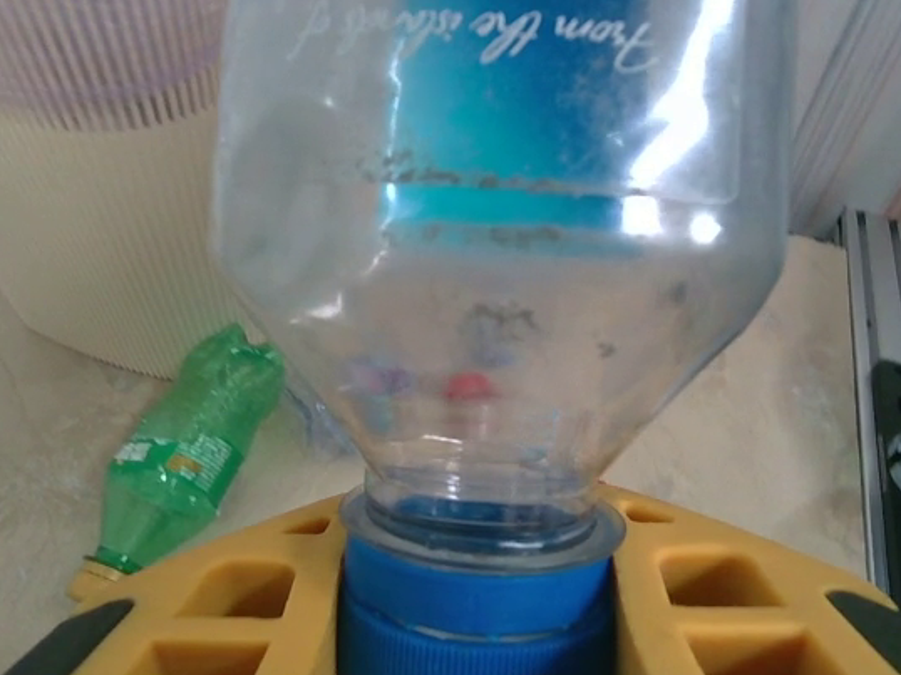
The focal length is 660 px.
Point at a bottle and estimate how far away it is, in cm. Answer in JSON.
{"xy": [173, 473], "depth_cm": 33.4}
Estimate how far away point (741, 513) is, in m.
0.399
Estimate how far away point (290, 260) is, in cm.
7.2
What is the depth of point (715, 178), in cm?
6.9
